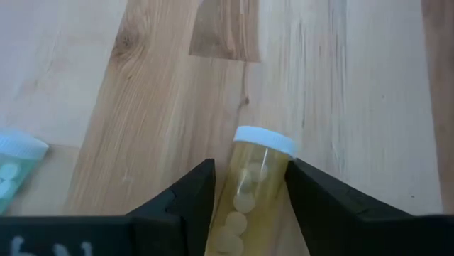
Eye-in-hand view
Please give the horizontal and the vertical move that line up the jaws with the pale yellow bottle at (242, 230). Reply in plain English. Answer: Centering the claw on the pale yellow bottle means moving it 0.6 centimetres to the left and 1.4 centimetres down.
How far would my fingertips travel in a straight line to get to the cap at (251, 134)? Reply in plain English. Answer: From the end effector fingertips to the cap at (251, 134) it is 2.0 centimetres.
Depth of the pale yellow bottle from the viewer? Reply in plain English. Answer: The camera depth at the pale yellow bottle is 9.1 centimetres.
